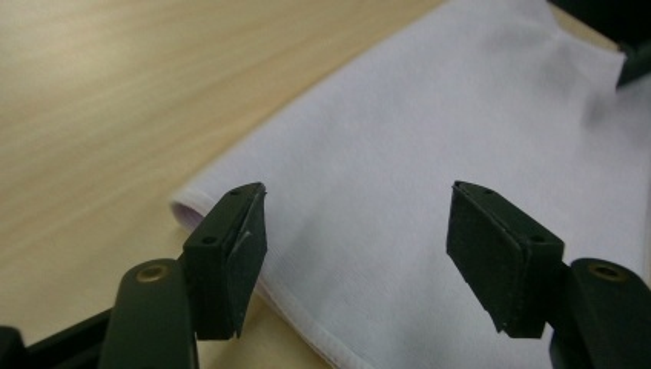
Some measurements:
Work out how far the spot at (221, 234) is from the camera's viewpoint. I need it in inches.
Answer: ~2.8 inches
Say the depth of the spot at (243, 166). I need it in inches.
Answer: ~5.7 inches
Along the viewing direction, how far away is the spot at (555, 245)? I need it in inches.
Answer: ~2.6 inches
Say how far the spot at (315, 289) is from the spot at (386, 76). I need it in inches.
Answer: ~5.6 inches
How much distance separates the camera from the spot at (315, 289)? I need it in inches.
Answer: ~5.4 inches
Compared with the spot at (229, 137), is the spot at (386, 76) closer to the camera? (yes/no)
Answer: no
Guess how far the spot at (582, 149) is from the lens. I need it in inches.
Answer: ~9.0 inches
